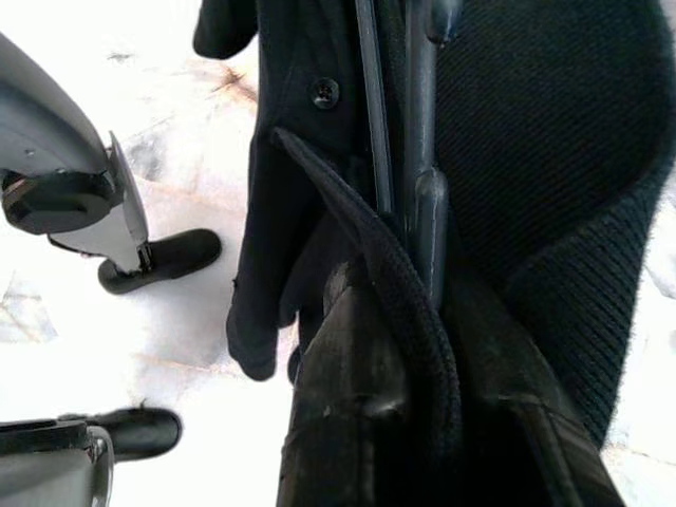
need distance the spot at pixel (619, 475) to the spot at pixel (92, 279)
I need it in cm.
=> Approx. 93.8 centimeters.
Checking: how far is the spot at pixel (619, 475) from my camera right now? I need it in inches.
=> Approx. 28.9 inches.
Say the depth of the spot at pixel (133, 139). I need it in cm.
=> Approx. 74.3 centimeters.
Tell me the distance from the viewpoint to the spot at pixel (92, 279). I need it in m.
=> Approx. 0.667 meters.
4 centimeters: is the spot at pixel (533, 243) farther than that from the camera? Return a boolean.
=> True
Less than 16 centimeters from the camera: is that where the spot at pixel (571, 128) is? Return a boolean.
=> True
